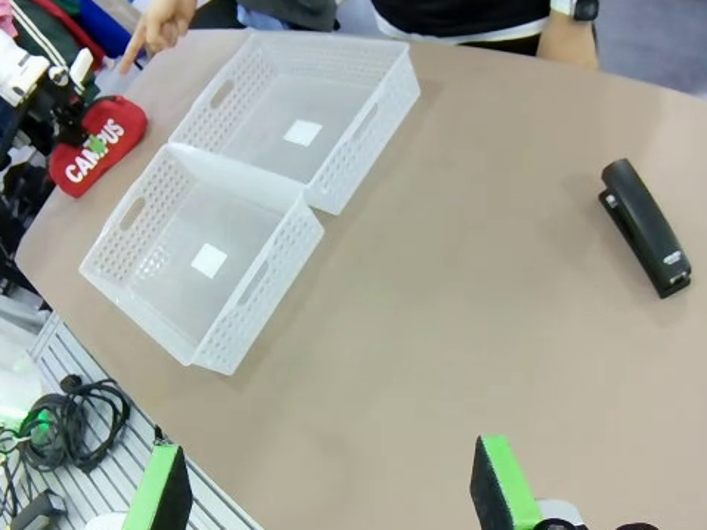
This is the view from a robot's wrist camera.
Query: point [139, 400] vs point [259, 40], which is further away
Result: Farther: point [259, 40]
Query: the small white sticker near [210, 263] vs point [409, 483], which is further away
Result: Farther: the small white sticker near [210, 263]
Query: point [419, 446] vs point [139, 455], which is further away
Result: Farther: point [139, 455]
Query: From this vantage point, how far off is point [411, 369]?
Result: I'd say 48.0cm.
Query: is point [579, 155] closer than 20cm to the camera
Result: no
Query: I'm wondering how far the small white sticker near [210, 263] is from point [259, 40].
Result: Somewhere around 34.4cm.
